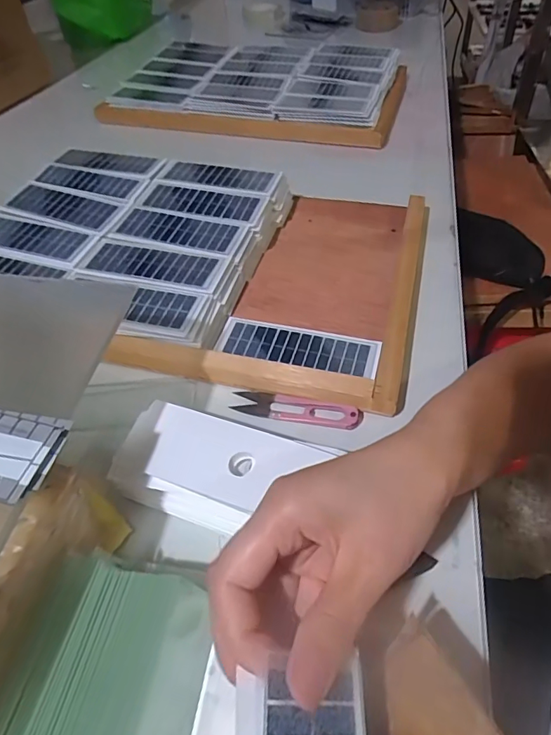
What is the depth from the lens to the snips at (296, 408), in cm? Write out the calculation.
Opposite edges: (236, 395), (363, 416)
True size across the view: about 10.3 cm
Size in the image = sqrt((363 - 236)^2 + (416 - 395)^2) = 129 px
Focal length: about 470 px
Depth = focal length * true size / size in the image = 470 * 10.3 / 129 = 37.5 cm
